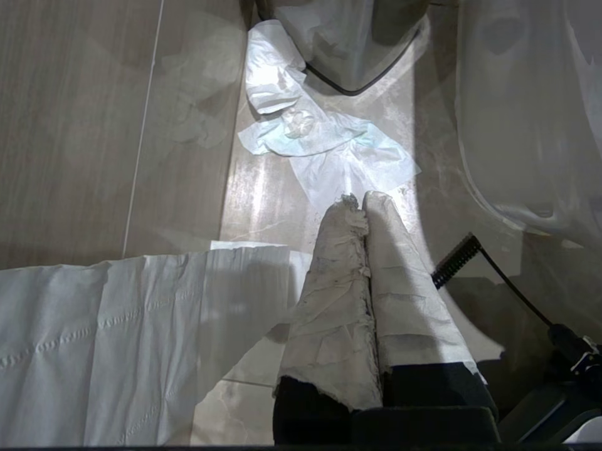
Please report the distance between the lens and the point at column 175, row 87. -> 41.3 cm
Is the point at column 246, row 147 or is the point at column 560, row 383 the farther one from the camera? -> The point at column 246, row 147
What distance separates the point at column 176, row 279 from the camera? -> 21.9 cm
Determine whether the point at column 537, row 418 is positioned farther from the camera than the point at column 244, row 59. Return a boolean. -> False
Give the depth of the point at column 295, row 151 relative to the camera. -> 62.5 cm
What's the spatial distance between the point at column 244, row 59 and the point at column 295, row 151? -> 15.9 cm
